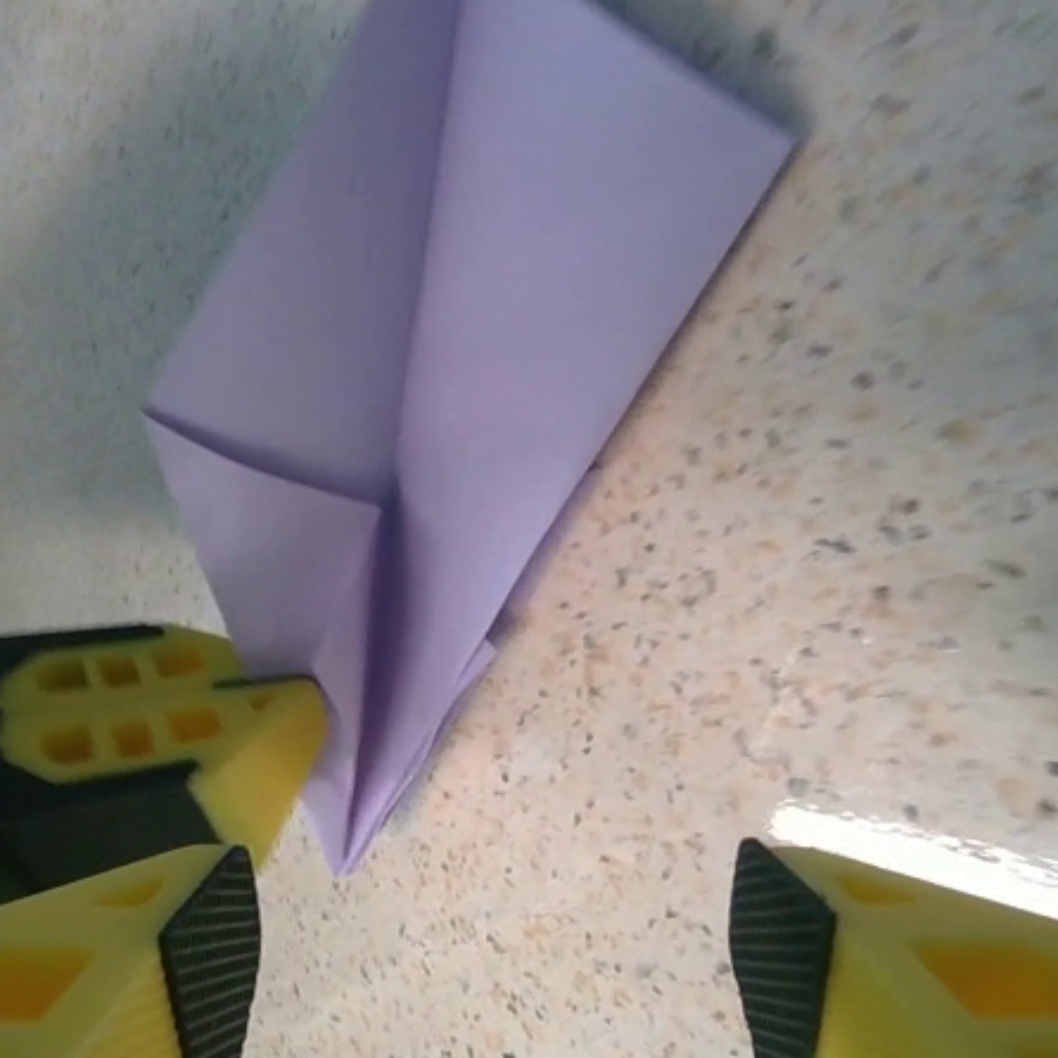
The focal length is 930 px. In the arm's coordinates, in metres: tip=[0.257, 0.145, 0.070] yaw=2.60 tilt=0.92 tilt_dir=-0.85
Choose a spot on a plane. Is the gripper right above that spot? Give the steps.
Plane: at (470, 297)
Where the gripper would land: (845, 725)
Error right in the picture ≈ -0.074 m
Error up in the picture ≈ 0.063 m
Picture right, in the arm's axes = (cos(yaw), sin(yaw)) = (cos(2.60), sin(2.60)) = (-0.857, 0.516)
Picture up, in the arm's axes = (-sin(yaw), cos(yaw)) = (-0.516, -0.857)
Move = error right × picture right + error up × picture up = -0.074 × (-0.857, 0.516) + 0.063 × (-0.516, -0.857) = (0.031, -0.092) m
Goal = tip + move = (0.257, 0.145) + (0.031, -0.092) = (0.288, 0.053) m
Distance to move = √(0.031² + (-0.092)²) = 0.097 m
Lined up (within 0.02 m)? 0.097 ≥ 0.02, so no
